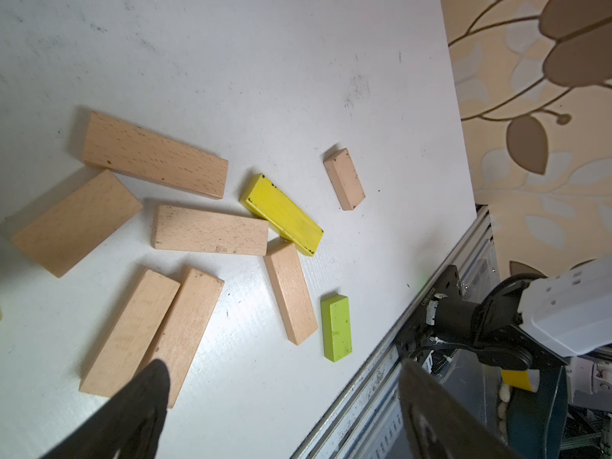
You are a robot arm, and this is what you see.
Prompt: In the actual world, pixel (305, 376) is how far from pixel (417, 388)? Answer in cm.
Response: approx. 20.5 cm

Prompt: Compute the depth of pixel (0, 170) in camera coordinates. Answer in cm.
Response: approx. 12.4 cm

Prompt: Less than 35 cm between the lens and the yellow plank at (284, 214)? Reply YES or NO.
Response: YES

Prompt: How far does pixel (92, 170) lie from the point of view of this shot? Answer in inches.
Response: approx. 5.9 in

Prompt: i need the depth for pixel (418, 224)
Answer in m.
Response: approx. 0.408 m

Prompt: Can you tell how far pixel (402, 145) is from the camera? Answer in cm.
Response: approx. 37.7 cm

